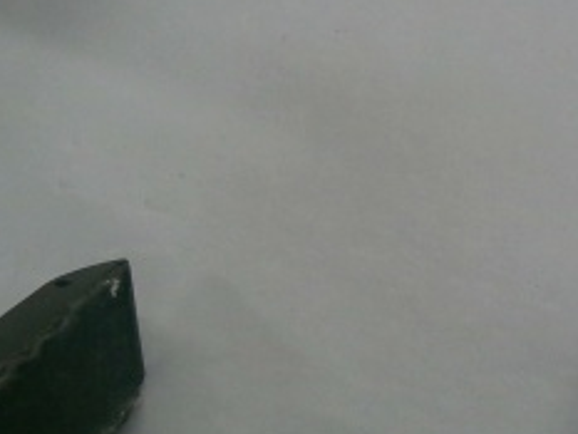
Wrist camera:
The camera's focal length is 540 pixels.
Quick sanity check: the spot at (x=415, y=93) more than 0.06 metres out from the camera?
Yep
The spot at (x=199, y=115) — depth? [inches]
Approx. 5.1 inches
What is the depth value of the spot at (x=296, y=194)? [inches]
Approx. 4.6 inches
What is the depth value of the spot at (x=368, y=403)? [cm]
Approx. 9.4 centimetres
